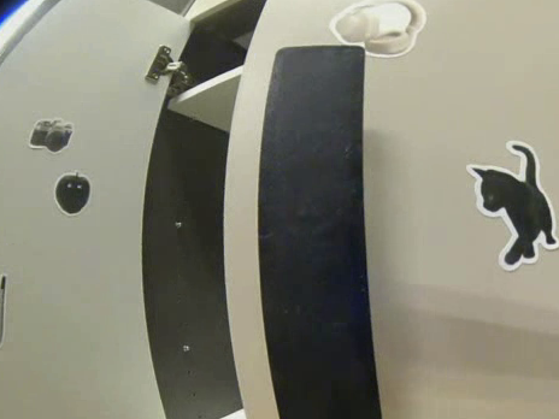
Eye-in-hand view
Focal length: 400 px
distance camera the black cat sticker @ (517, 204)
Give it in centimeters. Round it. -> About 13 centimeters from the camera.
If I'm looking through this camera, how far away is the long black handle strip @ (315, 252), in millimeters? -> The camera is 125 millimeters from the long black handle strip @ (315, 252).
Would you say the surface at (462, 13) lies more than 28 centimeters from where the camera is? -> Nope.
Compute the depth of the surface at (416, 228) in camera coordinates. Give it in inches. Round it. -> It's roughly 5 inches from the lens.
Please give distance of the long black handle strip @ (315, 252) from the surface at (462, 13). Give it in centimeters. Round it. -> Roughly 15 centimeters in a straight line.
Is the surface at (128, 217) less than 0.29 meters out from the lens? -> Nope.
